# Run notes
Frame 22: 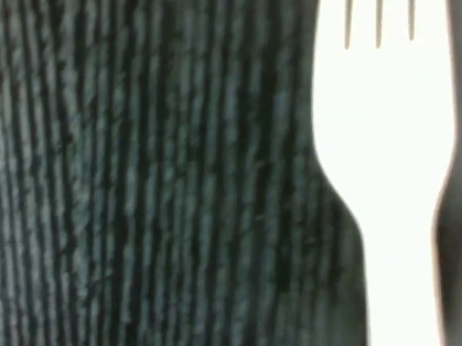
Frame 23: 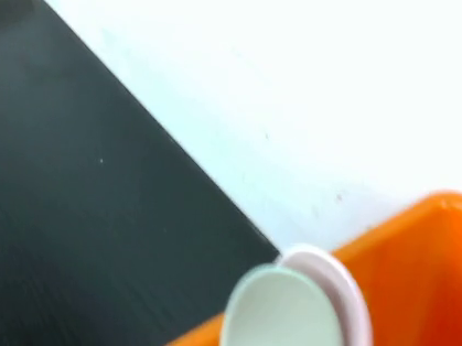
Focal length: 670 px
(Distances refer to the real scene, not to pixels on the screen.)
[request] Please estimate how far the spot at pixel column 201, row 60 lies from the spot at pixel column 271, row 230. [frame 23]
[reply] 0.103 meters
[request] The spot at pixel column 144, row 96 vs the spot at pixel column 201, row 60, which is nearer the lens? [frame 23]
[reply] The spot at pixel column 201, row 60
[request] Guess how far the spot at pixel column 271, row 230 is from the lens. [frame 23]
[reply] 0.381 meters
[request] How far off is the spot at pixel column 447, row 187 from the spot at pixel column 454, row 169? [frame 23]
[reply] 0.011 meters
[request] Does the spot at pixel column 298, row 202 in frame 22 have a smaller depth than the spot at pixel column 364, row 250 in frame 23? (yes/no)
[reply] Yes
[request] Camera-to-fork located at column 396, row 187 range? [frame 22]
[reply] 0.147 meters
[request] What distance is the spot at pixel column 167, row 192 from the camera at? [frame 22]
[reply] 0.145 meters
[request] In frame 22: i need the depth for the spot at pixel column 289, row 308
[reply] 0.152 meters
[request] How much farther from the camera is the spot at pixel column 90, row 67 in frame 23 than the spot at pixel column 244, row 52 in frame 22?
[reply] 0.367 meters
